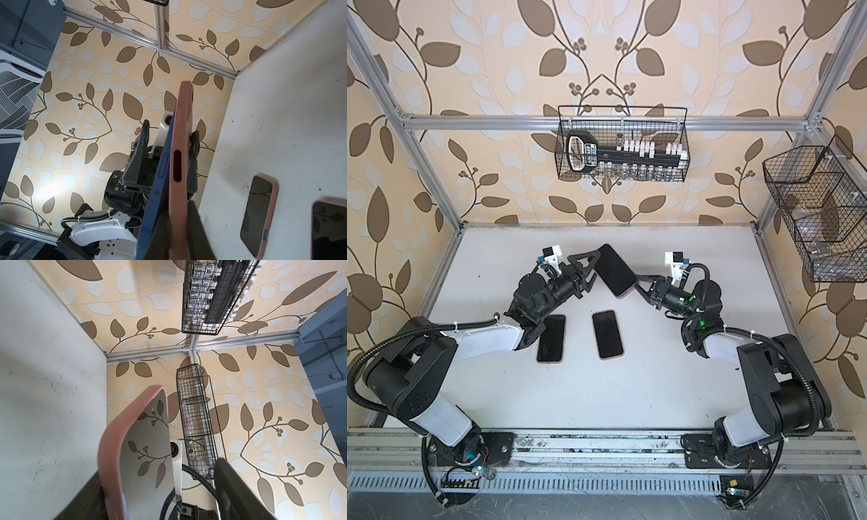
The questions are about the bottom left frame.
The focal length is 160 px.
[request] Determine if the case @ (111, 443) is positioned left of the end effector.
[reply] Yes.
